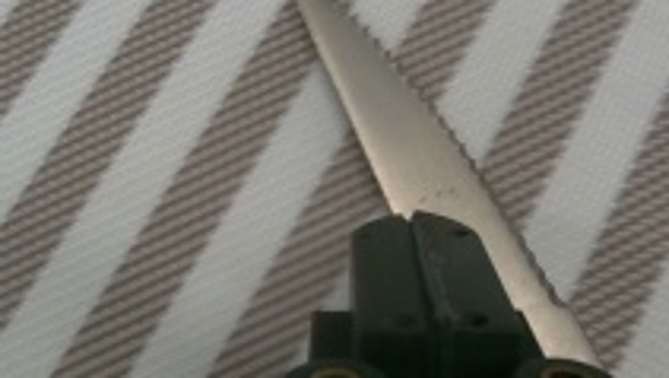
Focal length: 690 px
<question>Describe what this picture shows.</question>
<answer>A serrated metal blade lies on a surface with white and grey-brown diagonal stripes, with black gripper jaws in front of it at the bottom.</answer>
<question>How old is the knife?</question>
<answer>Can't tell from the photo.</answer>
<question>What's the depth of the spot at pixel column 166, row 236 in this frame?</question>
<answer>113 millimeters</answer>
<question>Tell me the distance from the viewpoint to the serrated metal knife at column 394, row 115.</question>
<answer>108 millimeters</answer>
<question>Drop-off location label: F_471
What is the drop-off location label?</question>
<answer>F_471</answer>
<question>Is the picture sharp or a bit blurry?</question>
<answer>A bit blurry.</answer>
